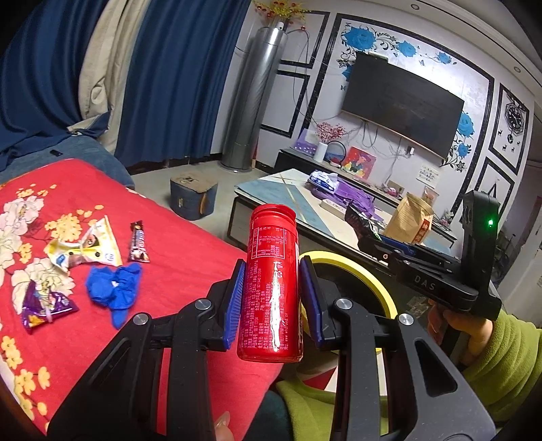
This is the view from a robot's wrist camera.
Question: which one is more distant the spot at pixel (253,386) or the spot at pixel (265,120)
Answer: The spot at pixel (265,120).

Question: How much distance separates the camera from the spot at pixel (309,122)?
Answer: 7.2ft.

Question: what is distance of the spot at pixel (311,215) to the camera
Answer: 2.9ft.

